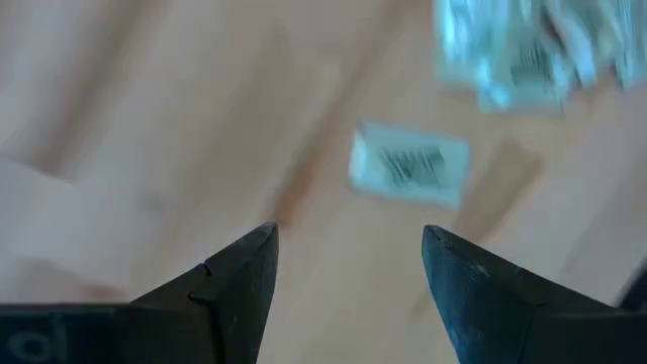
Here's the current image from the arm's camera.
How far should I advance the hand so its fingertips are level with the packet at (x=584, y=21)? Around 0.096 m.
Move the end effector until it points at the packet at (x=584, y=21) — how far in each direction, sideways and vertical? Right: 0.128 m and up: 0.079 m.
